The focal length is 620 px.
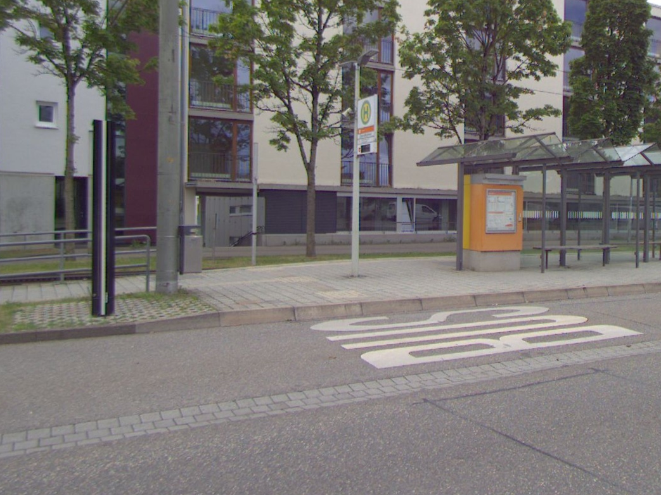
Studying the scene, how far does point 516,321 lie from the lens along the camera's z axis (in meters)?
8.15

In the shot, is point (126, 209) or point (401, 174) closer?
point (126, 209)

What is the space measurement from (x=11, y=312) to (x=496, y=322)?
239 inches

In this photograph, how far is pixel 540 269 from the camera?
12303mm

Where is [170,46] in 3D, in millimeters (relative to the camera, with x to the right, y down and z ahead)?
(-2365, -2919, 9655)

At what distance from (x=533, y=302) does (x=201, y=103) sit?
60.9 feet

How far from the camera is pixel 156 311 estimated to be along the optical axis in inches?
322

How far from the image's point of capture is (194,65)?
27.3 m

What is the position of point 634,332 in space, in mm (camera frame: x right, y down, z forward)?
(3914, 1069, 7668)

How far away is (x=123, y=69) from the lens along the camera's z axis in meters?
17.5

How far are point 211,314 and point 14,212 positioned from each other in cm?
1638

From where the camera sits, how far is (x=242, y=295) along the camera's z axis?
30.2 ft

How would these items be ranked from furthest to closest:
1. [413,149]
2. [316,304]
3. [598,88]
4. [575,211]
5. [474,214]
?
[413,149] → [598,88] → [575,211] → [474,214] → [316,304]

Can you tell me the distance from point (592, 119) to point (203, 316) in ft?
66.3

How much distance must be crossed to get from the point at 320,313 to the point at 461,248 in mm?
5569

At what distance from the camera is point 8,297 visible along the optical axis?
9.42m

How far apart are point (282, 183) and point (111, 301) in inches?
641

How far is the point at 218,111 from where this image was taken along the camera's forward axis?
25137mm

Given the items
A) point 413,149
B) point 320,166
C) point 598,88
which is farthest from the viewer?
point 413,149

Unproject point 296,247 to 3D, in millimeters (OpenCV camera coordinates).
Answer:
(-1094, -14, 21698)

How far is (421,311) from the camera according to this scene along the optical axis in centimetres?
882

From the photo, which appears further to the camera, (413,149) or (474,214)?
(413,149)

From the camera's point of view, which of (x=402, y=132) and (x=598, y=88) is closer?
(x=598, y=88)
